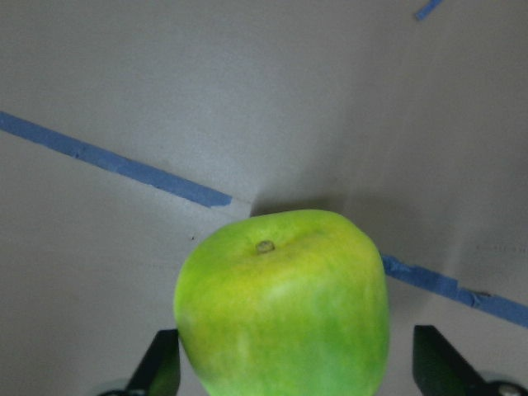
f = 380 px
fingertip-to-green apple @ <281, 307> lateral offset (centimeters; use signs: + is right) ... -0.7
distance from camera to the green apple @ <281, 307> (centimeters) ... 11.5
